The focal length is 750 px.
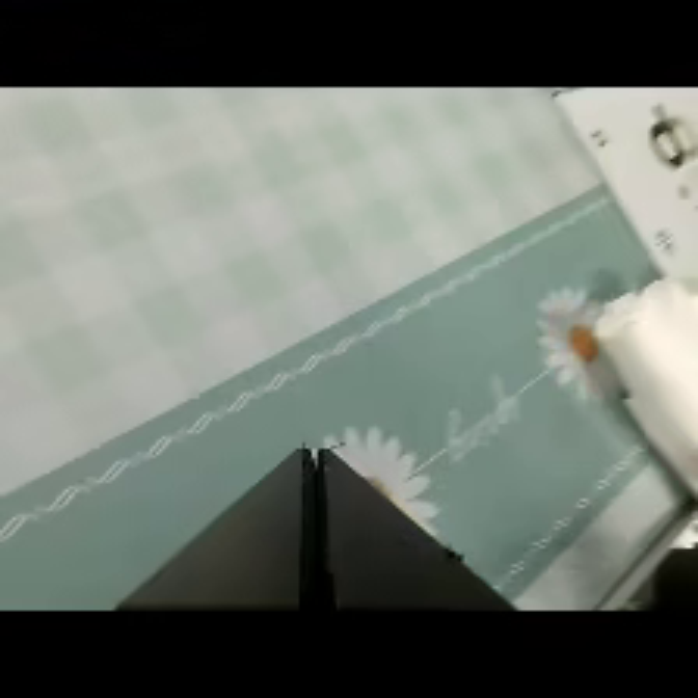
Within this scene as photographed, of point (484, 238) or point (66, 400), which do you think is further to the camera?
point (484, 238)

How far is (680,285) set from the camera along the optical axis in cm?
77.2

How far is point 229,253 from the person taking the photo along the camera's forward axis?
21.57 inches

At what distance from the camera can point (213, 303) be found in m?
0.529

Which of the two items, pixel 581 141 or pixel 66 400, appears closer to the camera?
pixel 66 400

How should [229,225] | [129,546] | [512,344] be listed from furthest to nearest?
[512,344]
[229,225]
[129,546]

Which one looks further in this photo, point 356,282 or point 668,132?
point 668,132

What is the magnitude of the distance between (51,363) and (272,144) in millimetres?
256

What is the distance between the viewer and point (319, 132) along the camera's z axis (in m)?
0.627

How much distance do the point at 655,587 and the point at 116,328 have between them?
0.500m

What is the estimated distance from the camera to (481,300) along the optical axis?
0.671 metres

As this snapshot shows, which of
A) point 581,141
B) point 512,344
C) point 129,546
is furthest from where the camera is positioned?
point 581,141

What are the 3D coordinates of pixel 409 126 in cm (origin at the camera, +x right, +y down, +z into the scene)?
(7.8, -21.6, 68.7)

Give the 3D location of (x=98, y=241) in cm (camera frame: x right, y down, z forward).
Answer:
(-15.1, -8.0, 49.8)

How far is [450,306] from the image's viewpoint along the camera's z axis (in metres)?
0.649

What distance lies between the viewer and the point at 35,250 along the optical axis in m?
0.474

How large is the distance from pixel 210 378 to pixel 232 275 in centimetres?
8.2

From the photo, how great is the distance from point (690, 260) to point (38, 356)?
29.05 inches

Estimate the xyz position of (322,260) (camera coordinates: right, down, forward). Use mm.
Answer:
(-2, -80, 592)

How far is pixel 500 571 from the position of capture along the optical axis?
23.30 inches

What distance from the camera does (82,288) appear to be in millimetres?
484

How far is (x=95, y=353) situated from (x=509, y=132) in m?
0.501

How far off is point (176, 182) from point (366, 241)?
16.5 cm
